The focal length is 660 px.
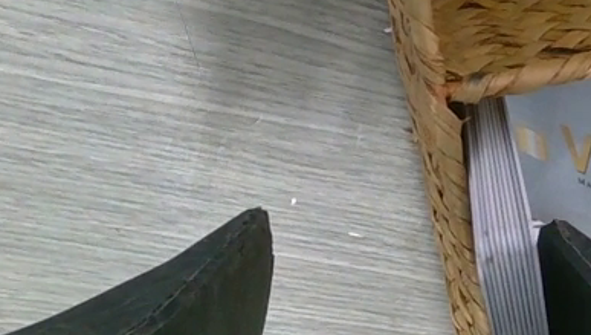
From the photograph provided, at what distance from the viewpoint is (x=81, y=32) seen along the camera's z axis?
176mm

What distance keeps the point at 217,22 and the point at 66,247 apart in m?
0.08

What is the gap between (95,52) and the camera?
0.586ft

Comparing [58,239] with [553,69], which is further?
[58,239]

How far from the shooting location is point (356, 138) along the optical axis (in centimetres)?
18.7

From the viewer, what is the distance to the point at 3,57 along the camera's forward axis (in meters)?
0.18

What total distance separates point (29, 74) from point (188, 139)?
42mm

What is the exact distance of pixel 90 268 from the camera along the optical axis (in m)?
0.21

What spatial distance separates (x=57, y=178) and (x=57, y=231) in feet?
0.06

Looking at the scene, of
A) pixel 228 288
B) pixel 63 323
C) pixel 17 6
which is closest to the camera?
pixel 63 323

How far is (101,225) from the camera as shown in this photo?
0.669 ft

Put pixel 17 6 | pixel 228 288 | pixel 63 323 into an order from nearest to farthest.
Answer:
1. pixel 63 323
2. pixel 228 288
3. pixel 17 6

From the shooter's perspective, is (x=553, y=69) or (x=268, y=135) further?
(x=268, y=135)

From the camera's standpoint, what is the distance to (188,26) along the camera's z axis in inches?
6.85

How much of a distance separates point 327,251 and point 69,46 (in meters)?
0.09

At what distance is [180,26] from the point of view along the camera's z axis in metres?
0.17

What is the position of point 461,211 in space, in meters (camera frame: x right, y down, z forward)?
(0.032, 0.009, 0.124)

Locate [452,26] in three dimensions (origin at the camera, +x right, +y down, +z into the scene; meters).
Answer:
(0.035, -0.031, 0.142)

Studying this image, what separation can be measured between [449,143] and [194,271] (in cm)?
4.8

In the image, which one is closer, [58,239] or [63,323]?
[63,323]

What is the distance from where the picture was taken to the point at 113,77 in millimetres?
182

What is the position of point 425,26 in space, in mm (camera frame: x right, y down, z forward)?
(22, -24, 108)

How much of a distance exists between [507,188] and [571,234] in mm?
15
